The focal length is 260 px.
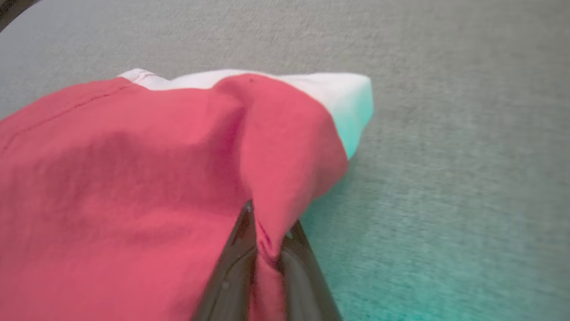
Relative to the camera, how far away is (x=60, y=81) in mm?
204

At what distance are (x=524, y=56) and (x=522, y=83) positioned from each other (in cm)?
1.5

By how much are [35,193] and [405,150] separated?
152 millimetres

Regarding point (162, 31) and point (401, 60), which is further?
point (162, 31)

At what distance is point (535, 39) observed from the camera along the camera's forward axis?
0.120 metres

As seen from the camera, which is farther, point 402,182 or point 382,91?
point 382,91

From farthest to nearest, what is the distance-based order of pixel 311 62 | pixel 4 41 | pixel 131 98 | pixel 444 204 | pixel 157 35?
1. pixel 4 41
2. pixel 157 35
3. pixel 311 62
4. pixel 131 98
5. pixel 444 204

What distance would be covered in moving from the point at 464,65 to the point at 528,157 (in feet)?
0.154

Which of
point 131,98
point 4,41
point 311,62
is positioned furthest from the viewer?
point 4,41

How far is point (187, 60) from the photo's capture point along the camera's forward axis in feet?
0.555

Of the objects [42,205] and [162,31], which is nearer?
[42,205]

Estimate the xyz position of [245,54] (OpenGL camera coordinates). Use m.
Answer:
(-0.024, 0.062, -0.158)

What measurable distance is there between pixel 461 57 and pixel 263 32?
10.5cm

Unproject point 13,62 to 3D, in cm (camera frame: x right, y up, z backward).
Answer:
(-29.6, 11.0, -26.1)

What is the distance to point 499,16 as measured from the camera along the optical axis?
0.131 meters

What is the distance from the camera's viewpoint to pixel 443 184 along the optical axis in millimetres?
98

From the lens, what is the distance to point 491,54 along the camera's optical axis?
121 millimetres

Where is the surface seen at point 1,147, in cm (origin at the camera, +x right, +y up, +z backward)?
(-12.9, 0.7, -10.6)

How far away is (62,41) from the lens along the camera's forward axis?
24.3 cm

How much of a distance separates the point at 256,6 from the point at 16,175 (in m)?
0.167

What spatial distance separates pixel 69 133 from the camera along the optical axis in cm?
10.4

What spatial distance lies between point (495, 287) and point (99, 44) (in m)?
0.296

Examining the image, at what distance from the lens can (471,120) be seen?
0.352 ft
